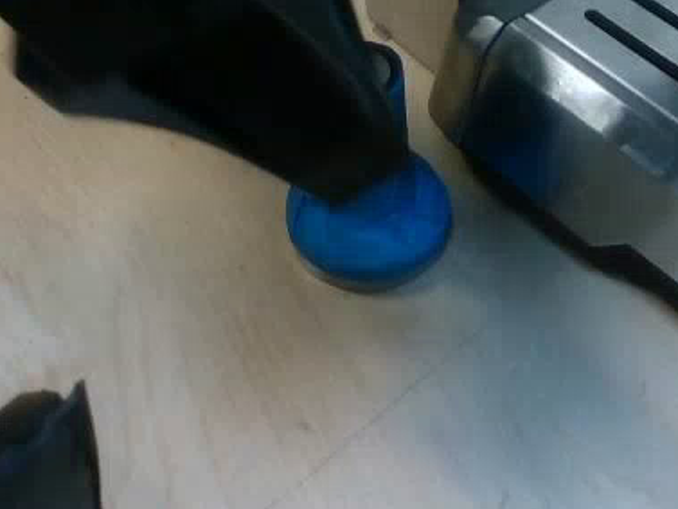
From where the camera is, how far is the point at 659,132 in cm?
29.1

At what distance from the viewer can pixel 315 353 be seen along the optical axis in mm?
323

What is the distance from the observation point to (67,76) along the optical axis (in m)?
0.17

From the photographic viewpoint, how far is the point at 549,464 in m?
0.30

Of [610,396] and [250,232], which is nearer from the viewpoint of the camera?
[610,396]

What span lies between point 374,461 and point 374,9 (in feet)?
0.57

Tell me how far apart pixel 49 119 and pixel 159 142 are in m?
0.04

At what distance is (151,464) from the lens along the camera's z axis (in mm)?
306

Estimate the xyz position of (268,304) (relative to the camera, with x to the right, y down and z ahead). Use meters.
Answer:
(-0.021, 0.015, 0.334)

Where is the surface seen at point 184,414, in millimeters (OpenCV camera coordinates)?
(-44, 45, 315)

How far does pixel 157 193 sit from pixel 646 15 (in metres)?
0.16

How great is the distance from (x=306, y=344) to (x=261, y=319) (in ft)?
0.05

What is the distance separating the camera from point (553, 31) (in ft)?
1.03

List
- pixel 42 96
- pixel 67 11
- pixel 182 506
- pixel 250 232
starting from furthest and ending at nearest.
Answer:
pixel 250 232, pixel 182 506, pixel 42 96, pixel 67 11

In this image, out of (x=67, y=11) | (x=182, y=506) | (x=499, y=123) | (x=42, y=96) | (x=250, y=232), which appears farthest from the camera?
(x=250, y=232)

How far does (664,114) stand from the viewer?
29.4 cm

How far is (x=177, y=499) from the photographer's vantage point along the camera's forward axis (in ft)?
0.98

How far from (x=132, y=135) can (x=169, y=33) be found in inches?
8.52

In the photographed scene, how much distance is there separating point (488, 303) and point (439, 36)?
0.320ft

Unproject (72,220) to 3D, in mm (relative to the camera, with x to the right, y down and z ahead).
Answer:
(-86, -11, 359)

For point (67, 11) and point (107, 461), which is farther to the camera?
point (107, 461)

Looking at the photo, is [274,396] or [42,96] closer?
[42,96]

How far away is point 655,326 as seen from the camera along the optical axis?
320 mm
